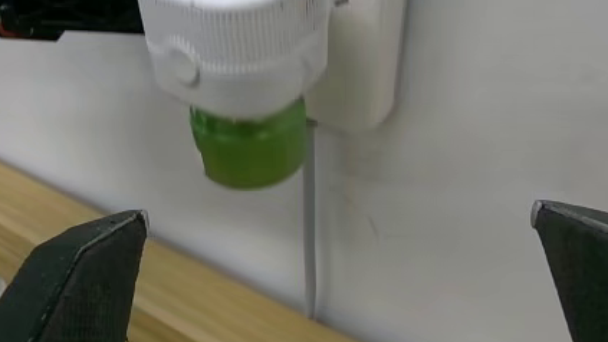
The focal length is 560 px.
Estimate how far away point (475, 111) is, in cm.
23.9
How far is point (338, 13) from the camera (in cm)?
21.3
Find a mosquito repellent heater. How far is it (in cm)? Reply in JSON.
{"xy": [239, 17], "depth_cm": 16.2}
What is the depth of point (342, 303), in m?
0.369
